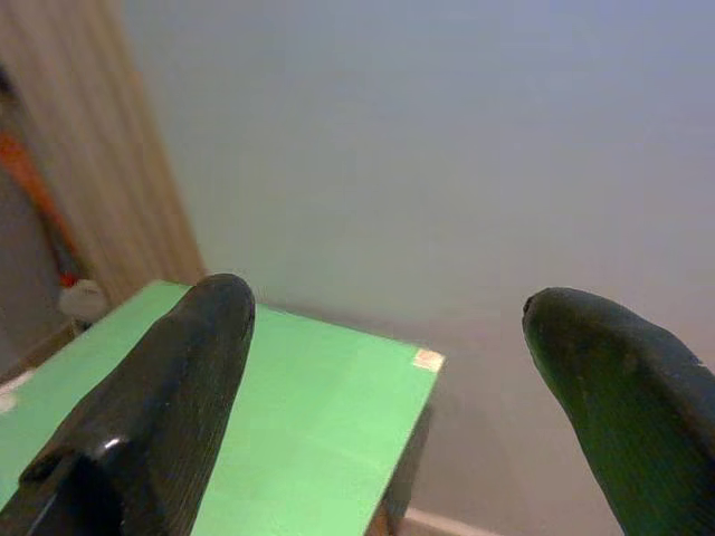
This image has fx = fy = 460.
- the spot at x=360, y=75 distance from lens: 40 centimetres
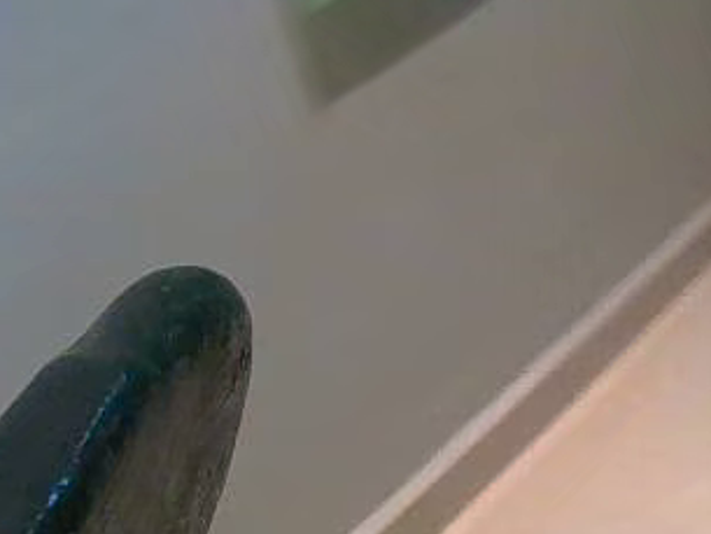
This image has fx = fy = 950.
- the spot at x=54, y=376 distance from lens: 8 centimetres
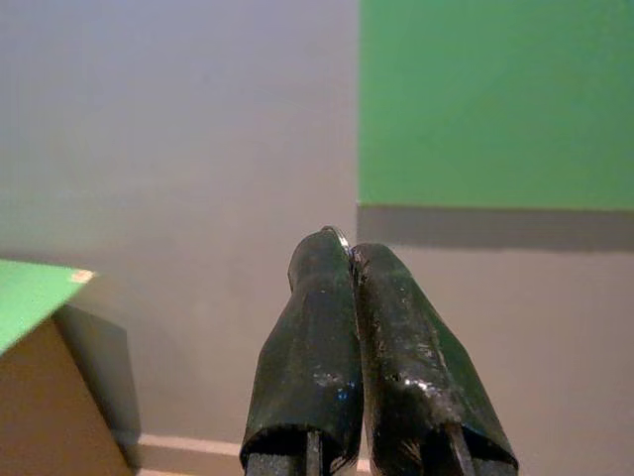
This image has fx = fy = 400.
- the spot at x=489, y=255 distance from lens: 48 centimetres
